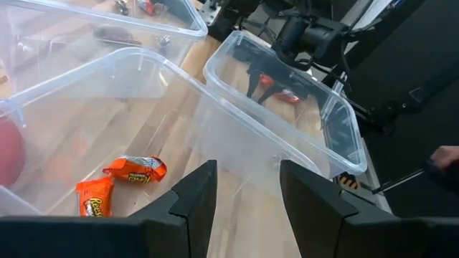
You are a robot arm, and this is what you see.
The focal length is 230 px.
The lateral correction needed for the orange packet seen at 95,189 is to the left.
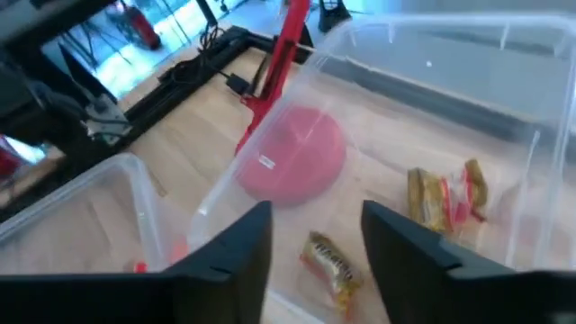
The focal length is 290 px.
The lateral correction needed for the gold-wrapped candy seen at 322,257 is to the right.
